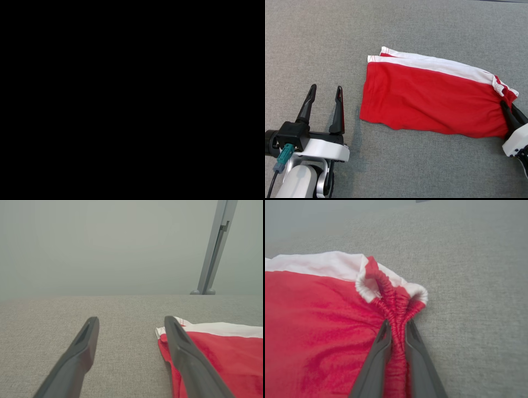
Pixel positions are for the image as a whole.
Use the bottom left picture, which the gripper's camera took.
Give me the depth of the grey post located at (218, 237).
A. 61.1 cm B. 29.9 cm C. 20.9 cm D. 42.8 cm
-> A
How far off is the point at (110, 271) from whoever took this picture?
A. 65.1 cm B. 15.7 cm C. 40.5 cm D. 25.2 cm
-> A
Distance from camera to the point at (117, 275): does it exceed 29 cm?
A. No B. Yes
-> B
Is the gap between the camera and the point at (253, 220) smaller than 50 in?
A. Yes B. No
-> A
